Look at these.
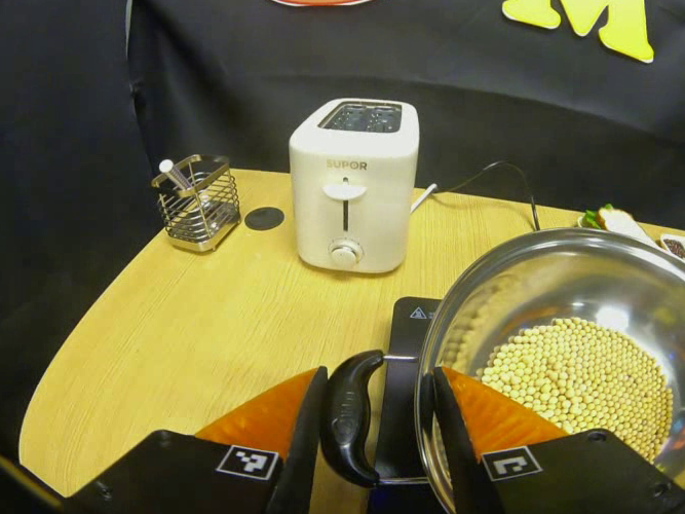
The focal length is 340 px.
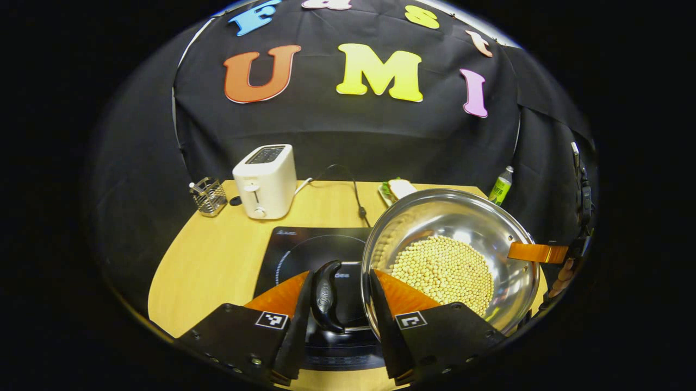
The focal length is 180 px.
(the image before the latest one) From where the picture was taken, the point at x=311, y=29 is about 40.8 centimeters away.
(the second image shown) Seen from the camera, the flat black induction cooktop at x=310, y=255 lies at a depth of 28.2 centimeters.
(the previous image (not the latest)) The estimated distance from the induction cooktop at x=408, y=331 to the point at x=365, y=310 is 7.1 centimeters.
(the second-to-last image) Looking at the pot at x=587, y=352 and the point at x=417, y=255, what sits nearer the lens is the pot at x=587, y=352.
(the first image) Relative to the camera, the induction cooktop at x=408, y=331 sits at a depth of 23.5 centimeters.
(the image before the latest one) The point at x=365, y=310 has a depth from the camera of 30.0 centimeters.
